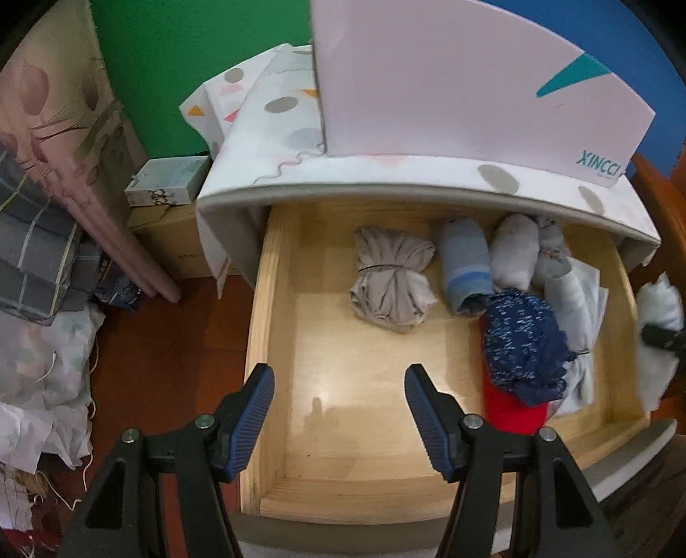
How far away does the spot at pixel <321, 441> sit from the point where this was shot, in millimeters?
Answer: That's 217 mm.
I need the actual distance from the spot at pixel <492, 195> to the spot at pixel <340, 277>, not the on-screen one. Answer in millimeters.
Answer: approx 182 mm
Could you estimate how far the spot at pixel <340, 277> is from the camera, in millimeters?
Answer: Approximately 295 mm.
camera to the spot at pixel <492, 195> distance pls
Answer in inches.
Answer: I'd estimate 6.2 in.
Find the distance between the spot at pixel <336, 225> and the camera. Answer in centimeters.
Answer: Estimated at 32.7 cm.
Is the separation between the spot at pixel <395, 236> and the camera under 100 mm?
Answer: no
